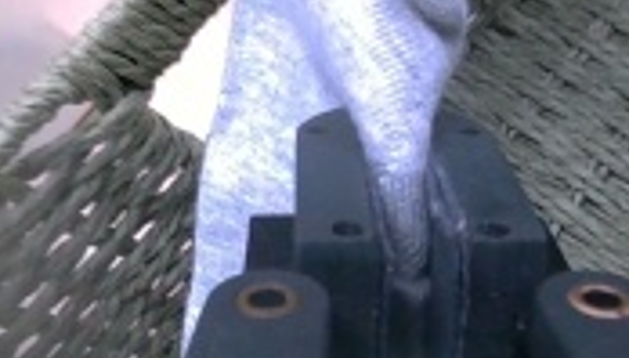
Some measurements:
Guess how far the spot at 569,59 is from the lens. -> 220 millimetres
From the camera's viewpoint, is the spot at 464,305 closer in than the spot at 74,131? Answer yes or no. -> Yes
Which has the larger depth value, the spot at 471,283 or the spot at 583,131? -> The spot at 583,131
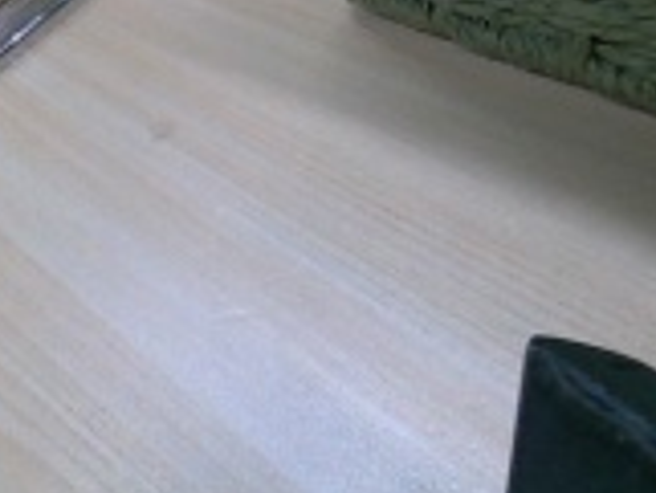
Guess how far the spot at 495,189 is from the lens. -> 170 millimetres
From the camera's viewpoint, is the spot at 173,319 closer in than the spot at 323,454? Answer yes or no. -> No
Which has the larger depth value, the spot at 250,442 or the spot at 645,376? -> The spot at 250,442
